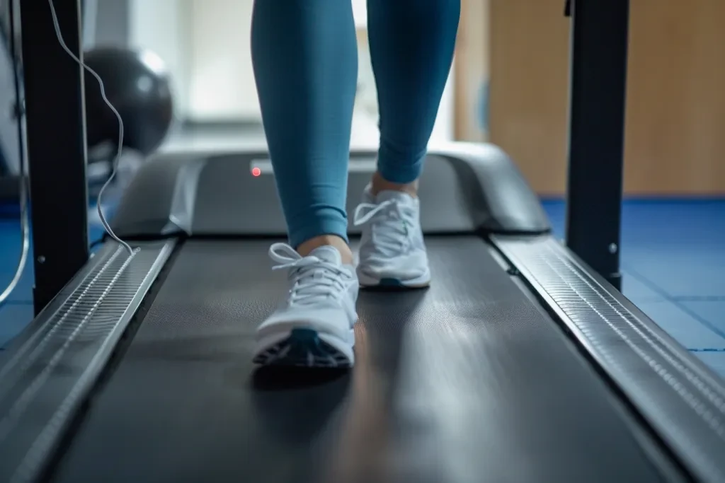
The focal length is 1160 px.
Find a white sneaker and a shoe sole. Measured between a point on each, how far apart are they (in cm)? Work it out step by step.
White sneaker: pixel (311, 311), depth ≈ 127.6 cm
Shoe sole: pixel (305, 350), depth ≈ 126.8 cm
Gap across the image ≈ 4.2 cm
Depth gap = 127.6 - 126.8 = 0.8 cm
Total distance = sqrt(gap across the image^2 + depth gap^2) = sqrt(4.2^2 + 0.8^2) = 4.3 cm
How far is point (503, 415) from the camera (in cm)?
119.2
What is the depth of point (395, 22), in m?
1.48
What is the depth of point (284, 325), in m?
1.26
